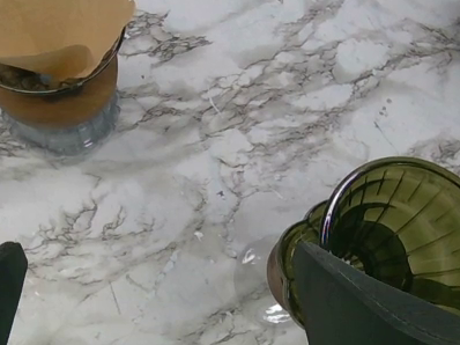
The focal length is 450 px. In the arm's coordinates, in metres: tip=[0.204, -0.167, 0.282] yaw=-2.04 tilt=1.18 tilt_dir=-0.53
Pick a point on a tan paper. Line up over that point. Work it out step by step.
Tan paper: pixel (38, 4)
Where the gripper would land: (129, 305)
Gap right in the image ≈ -0.073 m
Gap up in the image ≈ 0.188 m
Image right, in the arm's axes = (cos(yaw), sin(yaw)) = (cos(-2.04), sin(-2.04)) = (-0.452, -0.892)
Image up, in the arm's axes = (-sin(yaw), cos(yaw)) = (0.892, -0.452)
Move = gap right · image right + gap up · image up = -0.073 · (-0.452, -0.892) + 0.188 · (0.892, -0.452) = (0.201, -0.020) m
Target = tip + move = (0.204, -0.167) + (0.201, -0.020) = (0.405, -0.187) m
Length of the move = √(0.201² + (-0.020)²) = 0.202 m
Lined up already (within 0.02 m)? 0.202 ≥ 0.02, so no
